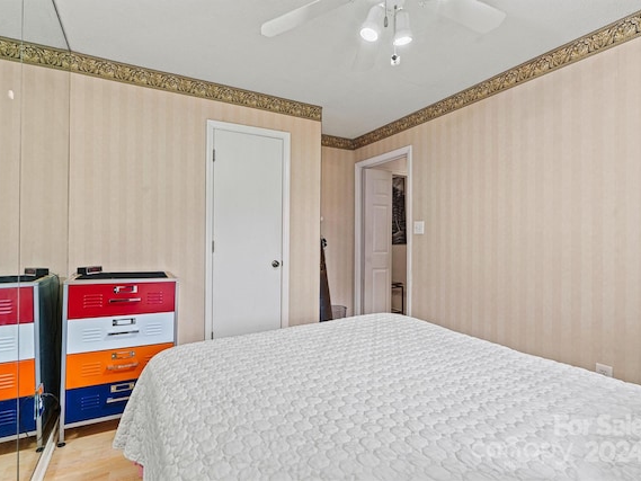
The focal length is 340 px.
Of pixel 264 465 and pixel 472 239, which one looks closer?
pixel 264 465

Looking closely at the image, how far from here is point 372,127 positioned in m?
3.90

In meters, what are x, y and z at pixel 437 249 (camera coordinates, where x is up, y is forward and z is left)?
(-0.09, 3.24, -1.11)

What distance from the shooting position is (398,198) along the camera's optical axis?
17.4 ft

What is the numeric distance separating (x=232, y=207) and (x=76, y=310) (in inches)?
54.2

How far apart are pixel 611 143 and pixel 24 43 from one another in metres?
3.35

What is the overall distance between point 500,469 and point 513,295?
2208mm

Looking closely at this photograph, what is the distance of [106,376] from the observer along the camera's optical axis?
203cm

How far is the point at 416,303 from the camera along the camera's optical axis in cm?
343

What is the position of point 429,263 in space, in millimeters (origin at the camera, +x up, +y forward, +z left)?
(-219, 3310, -1057)

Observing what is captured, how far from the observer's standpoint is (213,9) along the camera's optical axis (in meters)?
1.90

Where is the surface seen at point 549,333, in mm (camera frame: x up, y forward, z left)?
(-648, 2391, -1583)

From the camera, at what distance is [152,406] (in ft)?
3.55

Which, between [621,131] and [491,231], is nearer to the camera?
[621,131]

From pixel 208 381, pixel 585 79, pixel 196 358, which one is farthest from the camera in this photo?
pixel 585 79

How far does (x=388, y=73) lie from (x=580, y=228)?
1.73m

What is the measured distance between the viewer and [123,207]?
8.21ft

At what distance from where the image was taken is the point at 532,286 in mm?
2497

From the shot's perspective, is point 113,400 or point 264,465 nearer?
point 264,465

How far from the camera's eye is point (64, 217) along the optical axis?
2254 mm

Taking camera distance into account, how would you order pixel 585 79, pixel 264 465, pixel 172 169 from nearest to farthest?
pixel 264 465
pixel 585 79
pixel 172 169

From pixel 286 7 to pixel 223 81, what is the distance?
1118 mm

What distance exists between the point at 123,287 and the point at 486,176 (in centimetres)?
283
